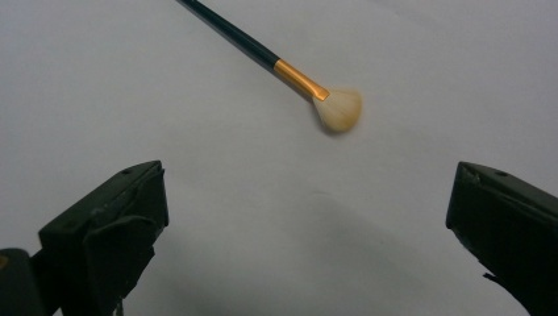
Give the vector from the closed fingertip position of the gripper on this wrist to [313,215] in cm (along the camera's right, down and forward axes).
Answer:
(0.9, 2.2, 3.1)

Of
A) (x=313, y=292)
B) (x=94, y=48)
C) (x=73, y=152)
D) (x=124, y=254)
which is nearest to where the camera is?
(x=124, y=254)

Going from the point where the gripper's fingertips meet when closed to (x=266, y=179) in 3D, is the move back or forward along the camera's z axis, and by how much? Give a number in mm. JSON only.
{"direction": "forward", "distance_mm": 37}

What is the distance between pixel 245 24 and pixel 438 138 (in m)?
0.134

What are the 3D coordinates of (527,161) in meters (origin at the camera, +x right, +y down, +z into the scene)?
(0.132, 0.002, 0.150)

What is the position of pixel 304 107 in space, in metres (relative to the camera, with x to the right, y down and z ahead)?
(0.015, -0.028, 0.162)

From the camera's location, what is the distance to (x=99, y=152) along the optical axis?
0.157 metres

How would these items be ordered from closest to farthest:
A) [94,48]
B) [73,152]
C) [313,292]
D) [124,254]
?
1. [124,254]
2. [313,292]
3. [73,152]
4. [94,48]

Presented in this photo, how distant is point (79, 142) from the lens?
6.26 inches

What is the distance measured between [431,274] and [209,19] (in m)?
0.190

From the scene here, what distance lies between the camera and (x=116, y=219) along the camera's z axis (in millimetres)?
66

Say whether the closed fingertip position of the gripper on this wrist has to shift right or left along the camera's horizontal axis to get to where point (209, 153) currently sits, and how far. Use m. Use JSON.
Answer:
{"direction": "left", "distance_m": 0.046}

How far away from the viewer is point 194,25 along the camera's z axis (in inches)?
7.19

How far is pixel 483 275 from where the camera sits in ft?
0.411

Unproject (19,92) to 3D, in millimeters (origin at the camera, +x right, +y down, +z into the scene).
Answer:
(-156, -39, 171)

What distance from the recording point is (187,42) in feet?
0.586

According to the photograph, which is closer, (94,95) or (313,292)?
(313,292)

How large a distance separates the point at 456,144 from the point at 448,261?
0.061m

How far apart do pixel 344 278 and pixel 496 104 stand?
130 millimetres

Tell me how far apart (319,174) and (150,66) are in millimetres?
120

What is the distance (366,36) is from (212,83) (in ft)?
0.325

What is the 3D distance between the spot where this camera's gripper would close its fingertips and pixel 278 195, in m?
0.038

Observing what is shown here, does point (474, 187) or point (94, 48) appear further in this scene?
point (94, 48)

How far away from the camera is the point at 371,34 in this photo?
6.98 inches

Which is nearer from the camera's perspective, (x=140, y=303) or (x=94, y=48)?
(x=140, y=303)

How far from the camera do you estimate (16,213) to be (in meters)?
0.148

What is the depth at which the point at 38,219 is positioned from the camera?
147 mm
